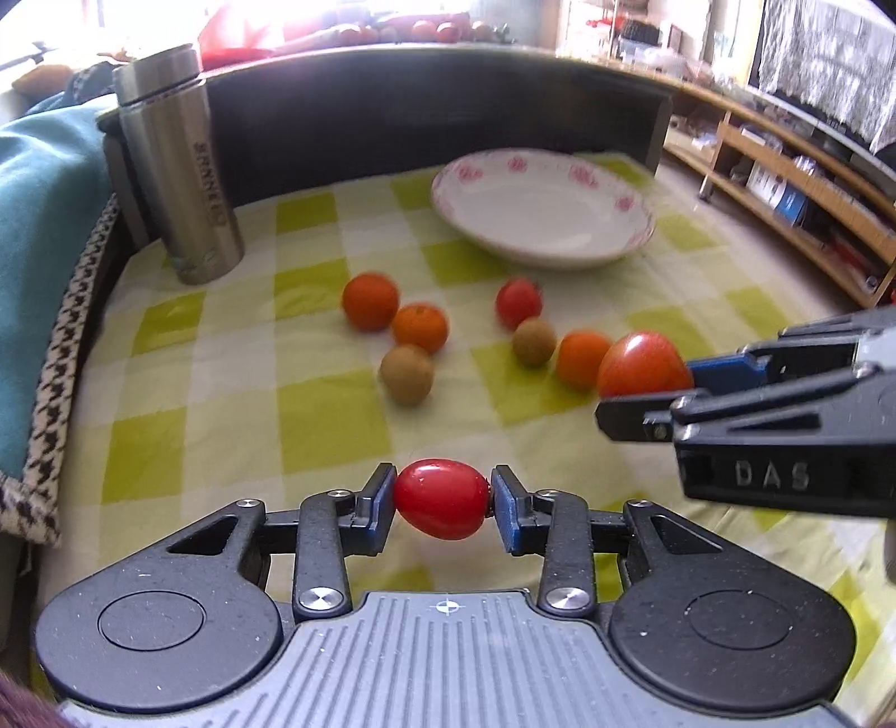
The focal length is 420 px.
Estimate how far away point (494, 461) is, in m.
0.197
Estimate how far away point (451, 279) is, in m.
0.281
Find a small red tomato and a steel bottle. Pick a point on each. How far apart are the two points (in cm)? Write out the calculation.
Small red tomato: at (441, 499), depth ≈ 13.3 cm
Steel bottle: at (178, 168), depth ≈ 21.0 cm
Difference across the image ≈ 25.0 cm
Depth difference = 21.0 − 13.3 = 7.7 cm
Distance = √(difference across the image² + depth difference²) = √(25.0² + 7.7²) = 26.2 cm
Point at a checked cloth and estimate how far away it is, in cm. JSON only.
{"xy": [331, 420], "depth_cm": 20.7}
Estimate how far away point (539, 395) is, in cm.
22.2
